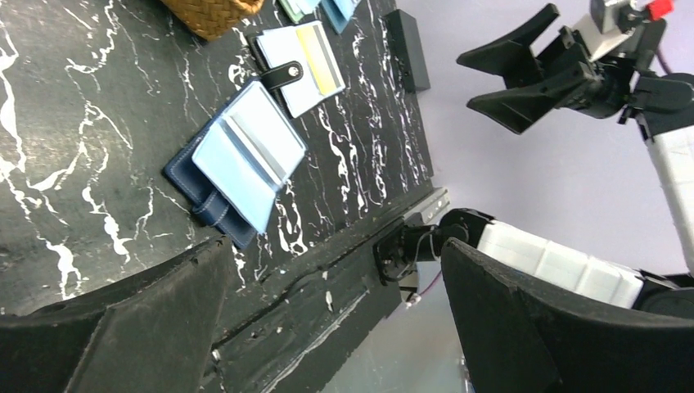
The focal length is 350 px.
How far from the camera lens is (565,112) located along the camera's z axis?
69.8 centimetres

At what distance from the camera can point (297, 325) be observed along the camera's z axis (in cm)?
39.2

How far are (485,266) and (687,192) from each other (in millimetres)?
468

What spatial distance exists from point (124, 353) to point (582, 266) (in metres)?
0.532

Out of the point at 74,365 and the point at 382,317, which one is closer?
the point at 74,365

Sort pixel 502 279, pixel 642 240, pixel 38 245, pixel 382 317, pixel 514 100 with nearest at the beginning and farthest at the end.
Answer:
pixel 502 279 < pixel 38 245 < pixel 514 100 < pixel 382 317 < pixel 642 240

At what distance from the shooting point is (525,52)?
45.0 centimetres

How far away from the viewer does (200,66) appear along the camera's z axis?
1.075 feet

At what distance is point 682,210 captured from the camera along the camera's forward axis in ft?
1.339

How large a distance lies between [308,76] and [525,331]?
1.382 ft

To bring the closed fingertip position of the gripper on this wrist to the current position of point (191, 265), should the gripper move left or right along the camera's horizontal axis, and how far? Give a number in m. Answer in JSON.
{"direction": "left", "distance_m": 0.044}

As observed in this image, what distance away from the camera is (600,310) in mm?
70

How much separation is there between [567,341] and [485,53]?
0.468 metres

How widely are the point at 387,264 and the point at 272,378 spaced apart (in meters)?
0.263

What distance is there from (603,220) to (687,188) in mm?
341

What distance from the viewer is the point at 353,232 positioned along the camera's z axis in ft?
1.675

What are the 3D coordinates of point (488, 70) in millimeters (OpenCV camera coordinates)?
(202, -176, 479)

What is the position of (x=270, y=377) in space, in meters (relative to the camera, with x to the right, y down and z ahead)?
(-0.069, 0.175, 0.348)

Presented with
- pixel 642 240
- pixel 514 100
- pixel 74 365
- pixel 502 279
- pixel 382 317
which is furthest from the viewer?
pixel 642 240

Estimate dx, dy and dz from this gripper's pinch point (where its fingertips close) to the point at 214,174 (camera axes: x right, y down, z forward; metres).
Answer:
(-0.103, -0.039, 0.146)

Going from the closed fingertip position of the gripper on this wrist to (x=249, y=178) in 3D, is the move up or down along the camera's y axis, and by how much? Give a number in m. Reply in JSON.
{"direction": "up", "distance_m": 0.039}

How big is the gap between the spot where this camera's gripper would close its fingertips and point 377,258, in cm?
41.0

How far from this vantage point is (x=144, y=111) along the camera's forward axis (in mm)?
279

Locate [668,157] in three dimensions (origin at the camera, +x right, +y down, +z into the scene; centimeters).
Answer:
(38.5, -5.0, 41.0)

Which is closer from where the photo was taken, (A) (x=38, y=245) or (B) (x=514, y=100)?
(A) (x=38, y=245)

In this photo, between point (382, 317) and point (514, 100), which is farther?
point (382, 317)

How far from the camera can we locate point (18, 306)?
202 mm
